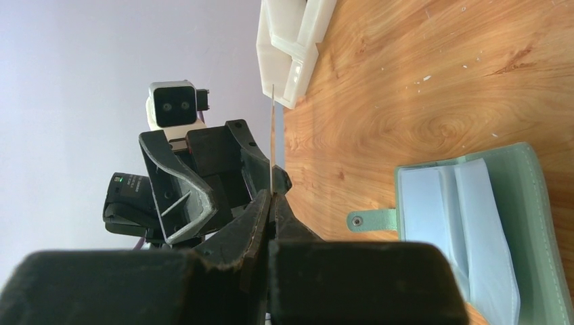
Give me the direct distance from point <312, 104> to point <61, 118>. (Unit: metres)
approx. 0.600 m
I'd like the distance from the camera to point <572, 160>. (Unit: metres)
approx. 0.143 m
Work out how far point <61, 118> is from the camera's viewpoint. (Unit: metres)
approx. 0.682 m
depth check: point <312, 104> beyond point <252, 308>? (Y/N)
Y
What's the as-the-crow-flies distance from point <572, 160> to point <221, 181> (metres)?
approx. 0.245 m
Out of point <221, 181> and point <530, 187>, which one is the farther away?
point <221, 181>
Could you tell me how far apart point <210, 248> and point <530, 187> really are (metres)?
approx. 0.144 m
